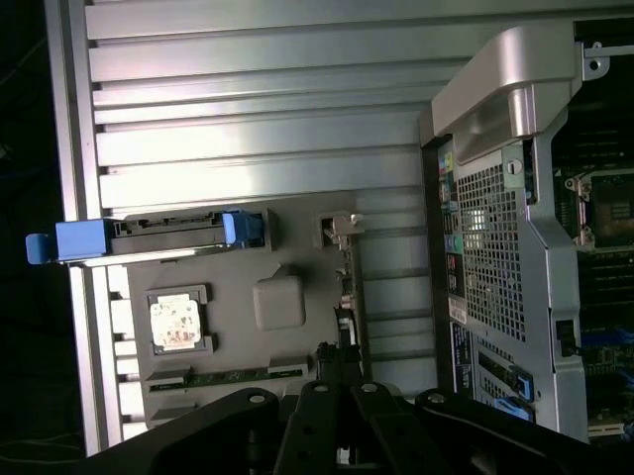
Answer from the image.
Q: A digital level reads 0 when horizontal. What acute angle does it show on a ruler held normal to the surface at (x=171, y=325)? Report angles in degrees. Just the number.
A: 88
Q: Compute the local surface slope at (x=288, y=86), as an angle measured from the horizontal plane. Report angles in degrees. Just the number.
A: 0
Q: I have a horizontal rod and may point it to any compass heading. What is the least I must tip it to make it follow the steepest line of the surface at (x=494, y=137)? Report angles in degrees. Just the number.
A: 85
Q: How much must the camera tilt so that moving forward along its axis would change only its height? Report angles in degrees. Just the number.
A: 1
